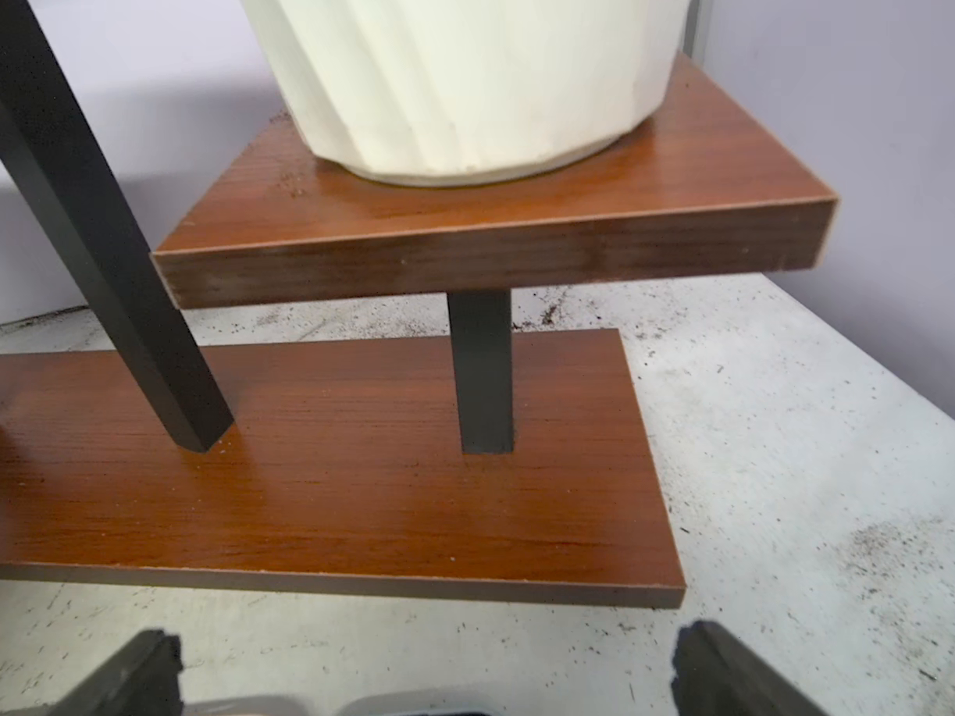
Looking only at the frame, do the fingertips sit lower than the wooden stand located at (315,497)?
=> yes
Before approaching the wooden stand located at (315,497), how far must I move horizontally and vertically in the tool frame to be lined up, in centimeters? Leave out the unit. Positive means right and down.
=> (-5.3, 8.2)
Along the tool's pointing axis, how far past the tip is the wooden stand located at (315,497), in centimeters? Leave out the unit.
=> 13.4
